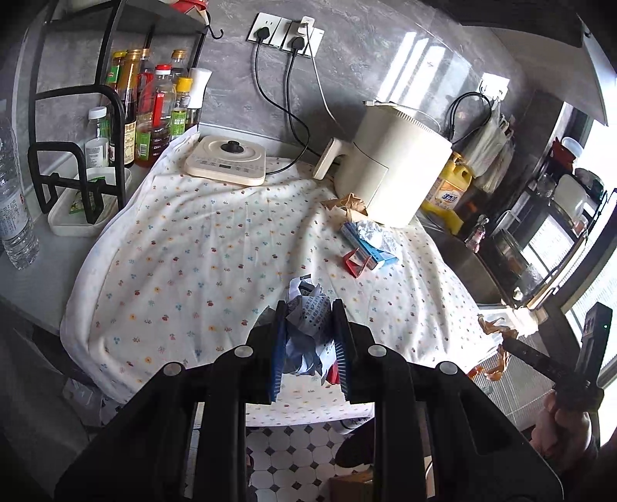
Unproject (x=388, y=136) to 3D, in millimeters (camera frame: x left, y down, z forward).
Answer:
(-162, -221, 419)

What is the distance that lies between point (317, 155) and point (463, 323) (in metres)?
0.57

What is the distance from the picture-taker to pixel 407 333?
31.7 centimetres

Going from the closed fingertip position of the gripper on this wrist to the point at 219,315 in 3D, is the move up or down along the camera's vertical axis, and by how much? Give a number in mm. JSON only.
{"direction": "down", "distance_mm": 40}

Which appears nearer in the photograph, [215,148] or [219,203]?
[219,203]

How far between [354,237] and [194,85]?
0.50m

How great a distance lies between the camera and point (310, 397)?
0.25 meters

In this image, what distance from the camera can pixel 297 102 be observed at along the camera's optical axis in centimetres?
55.1

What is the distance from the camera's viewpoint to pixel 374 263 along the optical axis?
39.7cm

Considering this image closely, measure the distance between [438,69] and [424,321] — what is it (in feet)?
2.34

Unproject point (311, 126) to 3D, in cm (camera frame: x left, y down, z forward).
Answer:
(-1.0, -33.8, 60.1)

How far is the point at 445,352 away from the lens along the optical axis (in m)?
0.31

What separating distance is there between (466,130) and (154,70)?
92.6 cm

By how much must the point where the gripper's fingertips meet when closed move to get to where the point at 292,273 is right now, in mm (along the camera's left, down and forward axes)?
(21, 2, 195)

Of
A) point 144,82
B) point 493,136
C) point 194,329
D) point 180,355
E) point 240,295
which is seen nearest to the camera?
point 180,355

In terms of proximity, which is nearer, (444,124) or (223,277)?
(223,277)

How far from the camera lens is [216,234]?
1.092 ft

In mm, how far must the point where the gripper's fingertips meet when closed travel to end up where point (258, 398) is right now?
71

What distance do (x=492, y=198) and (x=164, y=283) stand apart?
1.04 metres

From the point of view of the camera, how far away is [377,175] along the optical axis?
0.47 m

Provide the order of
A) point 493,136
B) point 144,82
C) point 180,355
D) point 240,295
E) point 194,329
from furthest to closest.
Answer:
point 493,136, point 144,82, point 240,295, point 194,329, point 180,355

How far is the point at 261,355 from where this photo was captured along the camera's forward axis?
0.243 feet

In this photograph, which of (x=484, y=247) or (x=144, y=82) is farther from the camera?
(x=484, y=247)

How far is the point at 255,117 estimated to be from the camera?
56.2 cm

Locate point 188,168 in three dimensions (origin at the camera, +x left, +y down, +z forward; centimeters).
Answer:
(23.1, -15.3, 39.9)

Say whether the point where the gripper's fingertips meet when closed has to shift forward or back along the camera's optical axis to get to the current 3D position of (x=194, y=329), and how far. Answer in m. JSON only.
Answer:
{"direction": "forward", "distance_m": 0.086}

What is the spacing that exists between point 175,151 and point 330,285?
0.44 m
